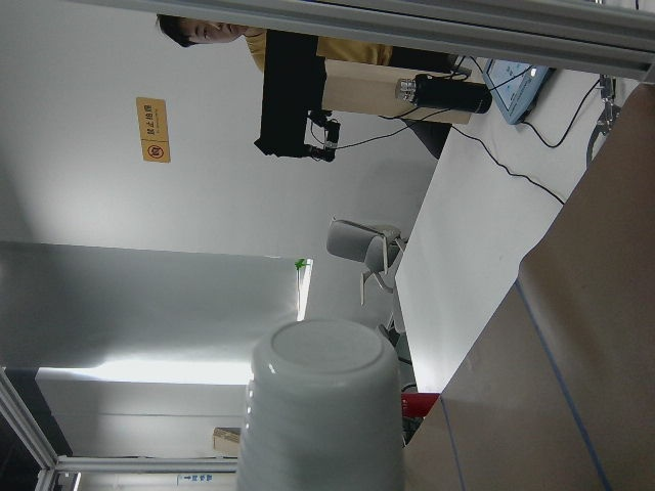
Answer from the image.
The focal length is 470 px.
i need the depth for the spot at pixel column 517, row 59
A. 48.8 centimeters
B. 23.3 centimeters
A.

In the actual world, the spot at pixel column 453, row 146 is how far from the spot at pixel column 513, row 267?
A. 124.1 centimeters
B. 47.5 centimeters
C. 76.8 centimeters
B.

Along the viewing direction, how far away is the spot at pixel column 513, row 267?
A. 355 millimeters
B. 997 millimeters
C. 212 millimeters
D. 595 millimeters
B.

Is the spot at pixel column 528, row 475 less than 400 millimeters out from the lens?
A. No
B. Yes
A.

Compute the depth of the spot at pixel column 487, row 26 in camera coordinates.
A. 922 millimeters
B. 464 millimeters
B.

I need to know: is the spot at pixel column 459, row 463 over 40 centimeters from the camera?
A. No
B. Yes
B.

